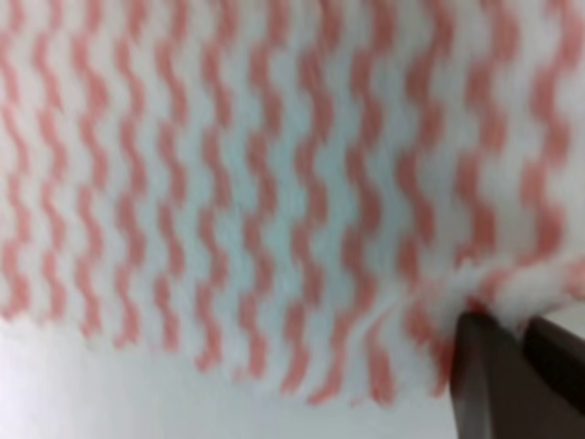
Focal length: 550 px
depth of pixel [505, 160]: 13.6 centimetres
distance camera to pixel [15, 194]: 17.8 centimetres
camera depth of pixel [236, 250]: 15.9 centimetres
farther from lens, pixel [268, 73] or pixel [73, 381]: Pixel [73, 381]
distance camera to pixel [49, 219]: 17.6 centimetres
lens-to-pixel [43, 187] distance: 17.5 centimetres
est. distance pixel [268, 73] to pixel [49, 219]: 8.4 centimetres
